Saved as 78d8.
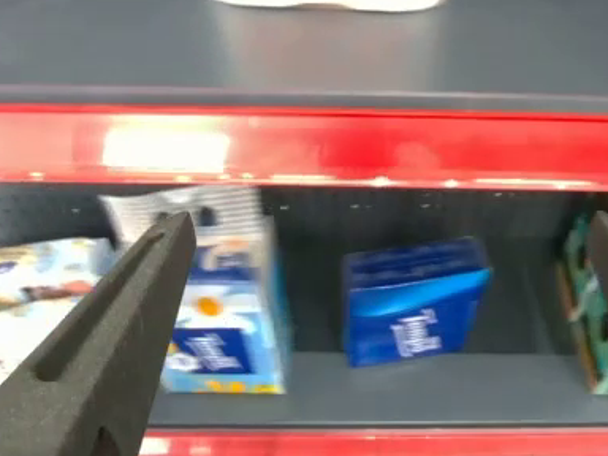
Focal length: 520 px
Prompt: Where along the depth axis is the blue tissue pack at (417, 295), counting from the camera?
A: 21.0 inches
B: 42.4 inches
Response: A

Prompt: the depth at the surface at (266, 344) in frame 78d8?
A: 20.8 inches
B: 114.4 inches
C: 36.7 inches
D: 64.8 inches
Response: A

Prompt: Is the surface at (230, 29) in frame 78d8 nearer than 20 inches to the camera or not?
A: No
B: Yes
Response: B

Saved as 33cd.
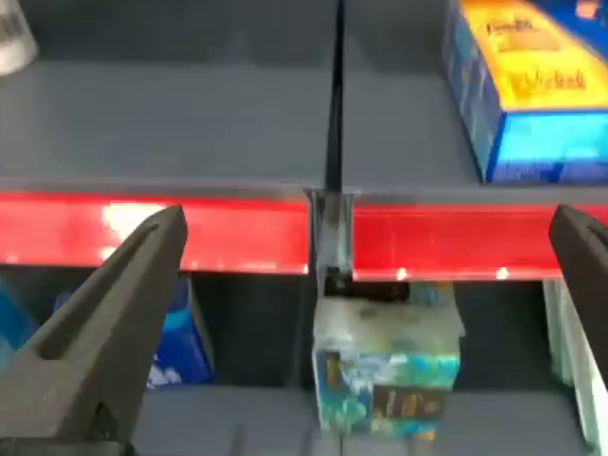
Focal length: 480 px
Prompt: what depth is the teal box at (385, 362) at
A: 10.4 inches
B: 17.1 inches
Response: B

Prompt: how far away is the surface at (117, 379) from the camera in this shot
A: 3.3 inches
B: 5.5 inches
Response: A

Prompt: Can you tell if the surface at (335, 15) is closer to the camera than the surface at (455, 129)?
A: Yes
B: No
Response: B

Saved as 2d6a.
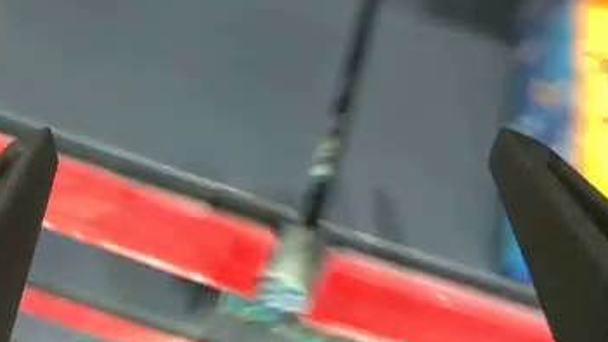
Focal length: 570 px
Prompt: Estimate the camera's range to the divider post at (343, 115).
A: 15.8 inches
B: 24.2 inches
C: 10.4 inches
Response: C

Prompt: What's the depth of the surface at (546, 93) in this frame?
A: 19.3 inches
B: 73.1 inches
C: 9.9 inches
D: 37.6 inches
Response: C

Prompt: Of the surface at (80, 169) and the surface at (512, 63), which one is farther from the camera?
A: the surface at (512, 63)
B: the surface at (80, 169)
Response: A

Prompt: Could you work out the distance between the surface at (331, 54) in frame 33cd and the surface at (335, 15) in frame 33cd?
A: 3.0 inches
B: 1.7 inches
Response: A

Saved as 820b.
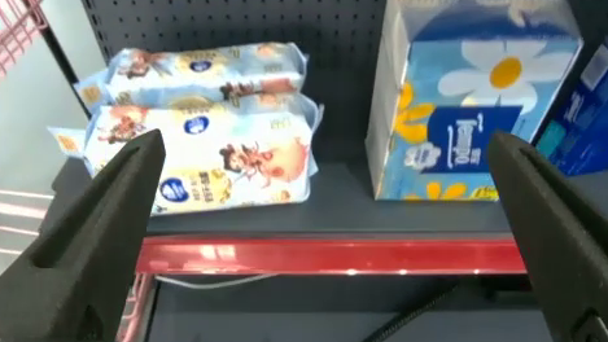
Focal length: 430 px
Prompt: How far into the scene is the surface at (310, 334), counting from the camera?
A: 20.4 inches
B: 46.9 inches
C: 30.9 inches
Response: C

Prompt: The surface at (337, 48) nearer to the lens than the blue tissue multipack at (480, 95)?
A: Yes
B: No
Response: B

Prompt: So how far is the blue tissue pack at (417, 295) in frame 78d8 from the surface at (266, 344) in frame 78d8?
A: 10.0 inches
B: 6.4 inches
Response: B

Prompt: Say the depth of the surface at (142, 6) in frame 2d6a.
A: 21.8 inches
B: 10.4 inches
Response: B

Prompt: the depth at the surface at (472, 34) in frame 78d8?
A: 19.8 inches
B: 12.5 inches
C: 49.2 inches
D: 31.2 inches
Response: B

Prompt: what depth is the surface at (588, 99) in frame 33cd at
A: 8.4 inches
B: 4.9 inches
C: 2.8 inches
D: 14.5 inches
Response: A

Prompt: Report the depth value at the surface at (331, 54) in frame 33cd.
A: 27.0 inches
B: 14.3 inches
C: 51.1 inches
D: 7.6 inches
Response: B

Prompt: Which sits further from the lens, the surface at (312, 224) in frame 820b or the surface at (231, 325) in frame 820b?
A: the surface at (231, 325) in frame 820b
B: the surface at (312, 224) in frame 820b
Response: A

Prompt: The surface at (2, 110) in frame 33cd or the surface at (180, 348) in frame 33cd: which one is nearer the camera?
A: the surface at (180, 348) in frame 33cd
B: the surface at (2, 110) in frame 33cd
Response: B

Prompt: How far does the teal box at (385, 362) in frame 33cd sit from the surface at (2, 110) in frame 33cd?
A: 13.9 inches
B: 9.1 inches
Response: A

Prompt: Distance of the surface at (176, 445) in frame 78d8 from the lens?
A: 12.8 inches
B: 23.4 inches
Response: B

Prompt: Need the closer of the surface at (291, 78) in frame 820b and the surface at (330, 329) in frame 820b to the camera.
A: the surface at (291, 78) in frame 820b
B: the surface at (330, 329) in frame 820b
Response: A

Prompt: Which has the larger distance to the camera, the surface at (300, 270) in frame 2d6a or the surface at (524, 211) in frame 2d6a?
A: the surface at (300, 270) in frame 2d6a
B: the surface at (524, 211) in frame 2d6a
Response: A

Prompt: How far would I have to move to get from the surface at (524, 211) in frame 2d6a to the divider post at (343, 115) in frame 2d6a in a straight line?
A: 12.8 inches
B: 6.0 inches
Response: B

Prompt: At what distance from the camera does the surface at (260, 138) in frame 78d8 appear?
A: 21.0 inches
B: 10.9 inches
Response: B

